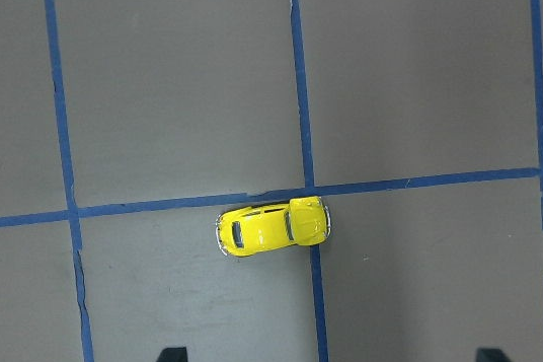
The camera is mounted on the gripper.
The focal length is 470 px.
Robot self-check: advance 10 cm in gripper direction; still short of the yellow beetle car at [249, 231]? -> yes
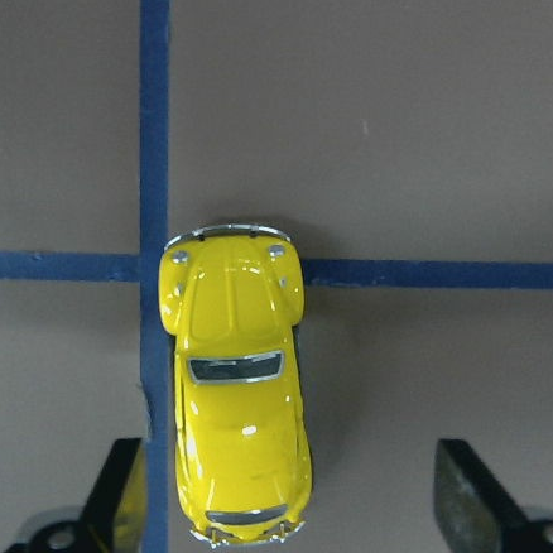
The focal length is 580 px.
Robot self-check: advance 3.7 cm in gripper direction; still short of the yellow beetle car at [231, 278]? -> no
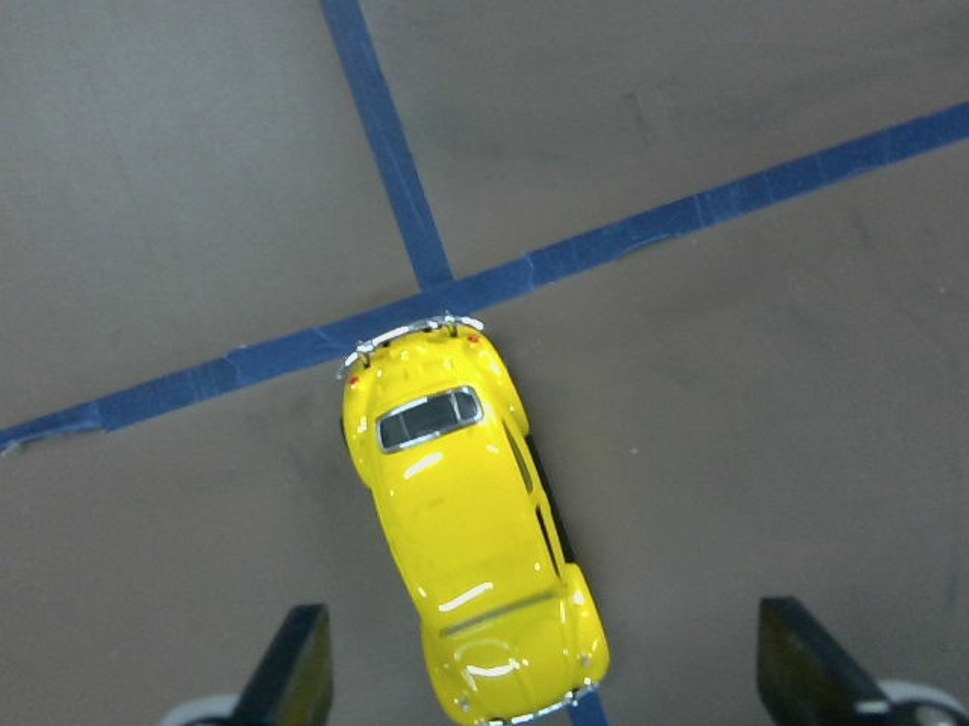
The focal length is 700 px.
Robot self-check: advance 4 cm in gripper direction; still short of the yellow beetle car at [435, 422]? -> no
